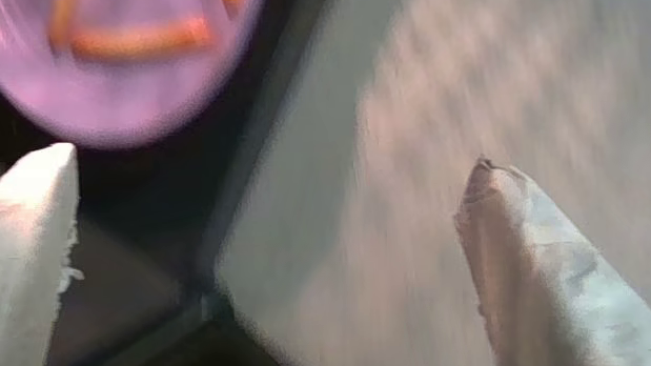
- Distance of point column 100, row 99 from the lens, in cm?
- approx. 33.7 cm
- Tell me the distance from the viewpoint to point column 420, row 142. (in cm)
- approx. 32.4 cm
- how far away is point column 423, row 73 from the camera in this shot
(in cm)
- approx. 31.5 cm
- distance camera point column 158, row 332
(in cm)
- approx. 37.8 cm
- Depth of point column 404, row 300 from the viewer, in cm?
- approx. 34.8 cm
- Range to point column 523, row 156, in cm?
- approx. 30.7 cm
